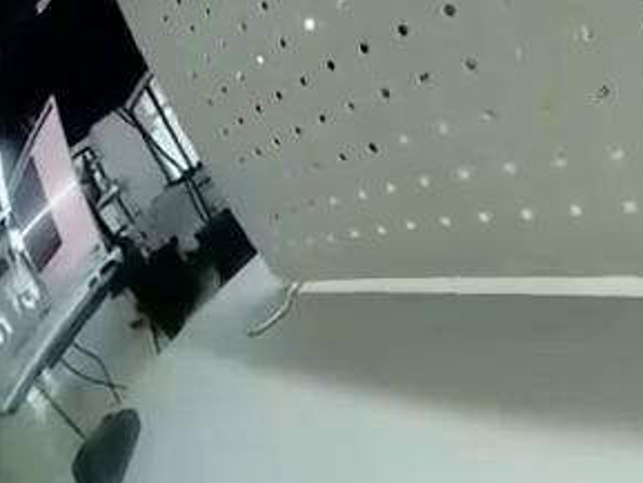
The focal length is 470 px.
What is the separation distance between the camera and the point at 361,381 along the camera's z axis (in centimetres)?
25.6

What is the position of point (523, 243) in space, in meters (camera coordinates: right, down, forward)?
(0.100, 0.000, 0.219)

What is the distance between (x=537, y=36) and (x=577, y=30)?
0.054ft

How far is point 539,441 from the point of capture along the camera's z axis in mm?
154

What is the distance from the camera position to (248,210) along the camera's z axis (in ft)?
1.271

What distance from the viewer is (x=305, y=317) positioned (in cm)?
36.8

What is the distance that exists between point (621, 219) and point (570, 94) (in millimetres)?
61

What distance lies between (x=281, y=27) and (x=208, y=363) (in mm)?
288

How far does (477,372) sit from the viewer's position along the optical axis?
0.208m

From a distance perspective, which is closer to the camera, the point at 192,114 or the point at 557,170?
the point at 557,170

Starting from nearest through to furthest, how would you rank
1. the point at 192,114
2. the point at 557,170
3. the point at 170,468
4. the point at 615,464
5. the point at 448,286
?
1. the point at 615,464
2. the point at 557,170
3. the point at 448,286
4. the point at 170,468
5. the point at 192,114

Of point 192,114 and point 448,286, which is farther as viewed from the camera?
point 192,114

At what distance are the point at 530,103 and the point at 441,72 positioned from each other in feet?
0.140

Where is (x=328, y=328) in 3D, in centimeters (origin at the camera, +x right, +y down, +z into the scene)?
(0.4, 6.0, 33.1)

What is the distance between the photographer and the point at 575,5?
0.456ft

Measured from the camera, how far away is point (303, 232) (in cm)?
35.2

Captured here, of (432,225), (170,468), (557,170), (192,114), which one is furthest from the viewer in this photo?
(192,114)

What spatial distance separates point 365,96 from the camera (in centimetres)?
23.5

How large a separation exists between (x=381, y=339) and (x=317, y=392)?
0.167 feet

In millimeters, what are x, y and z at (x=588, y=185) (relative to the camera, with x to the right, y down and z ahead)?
(110, -27, 177)

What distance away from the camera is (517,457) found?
154mm

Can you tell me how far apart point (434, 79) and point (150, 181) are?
5739 mm

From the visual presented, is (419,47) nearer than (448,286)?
Yes
